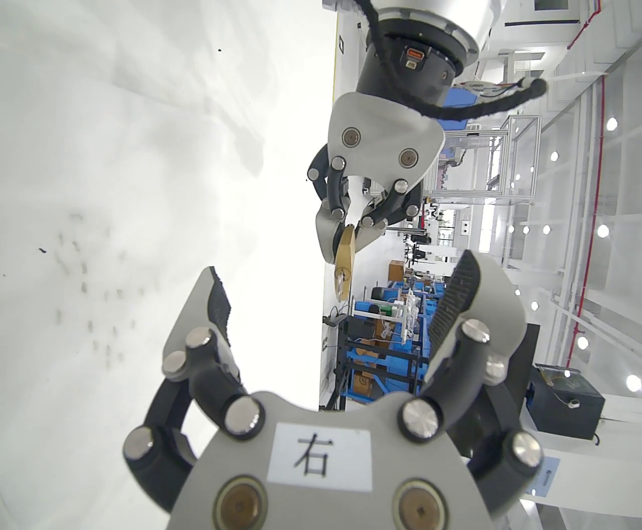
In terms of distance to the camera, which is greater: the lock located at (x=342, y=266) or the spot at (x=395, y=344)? The spot at (x=395, y=344).
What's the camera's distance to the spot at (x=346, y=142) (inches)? 6.0 in.
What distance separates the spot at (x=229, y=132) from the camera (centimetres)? 26.5 cm.
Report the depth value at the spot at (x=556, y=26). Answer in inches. 151.4 in.
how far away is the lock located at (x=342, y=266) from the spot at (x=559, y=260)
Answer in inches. 253.8 in.
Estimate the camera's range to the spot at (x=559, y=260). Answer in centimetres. 459.3 cm.
